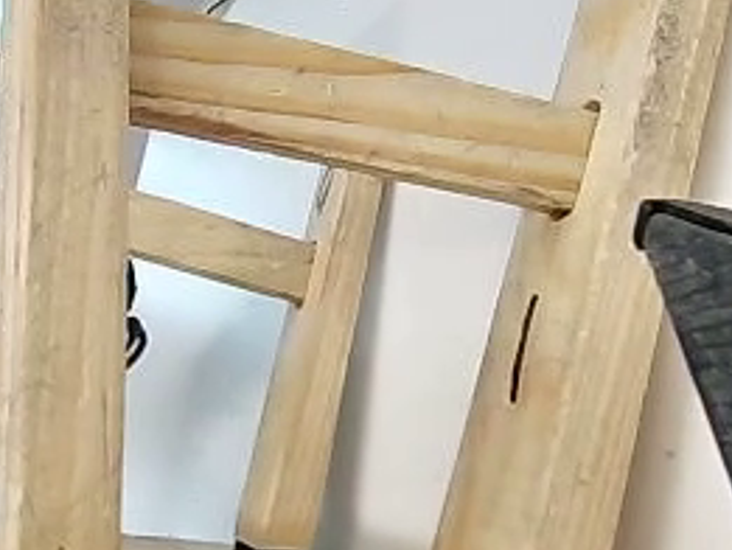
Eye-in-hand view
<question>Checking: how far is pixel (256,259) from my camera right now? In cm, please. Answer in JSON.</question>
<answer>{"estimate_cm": 32.2}</answer>
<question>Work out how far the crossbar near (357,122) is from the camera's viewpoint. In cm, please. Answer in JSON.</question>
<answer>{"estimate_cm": 18.2}</answer>
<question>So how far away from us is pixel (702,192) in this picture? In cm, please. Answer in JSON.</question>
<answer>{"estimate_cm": 20.3}</answer>
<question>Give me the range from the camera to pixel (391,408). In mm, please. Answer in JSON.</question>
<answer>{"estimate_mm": 310}</answer>
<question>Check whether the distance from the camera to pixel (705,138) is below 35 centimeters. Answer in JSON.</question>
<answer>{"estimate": true}</answer>
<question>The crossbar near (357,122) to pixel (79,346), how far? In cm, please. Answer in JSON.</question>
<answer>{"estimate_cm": 8.4}</answer>
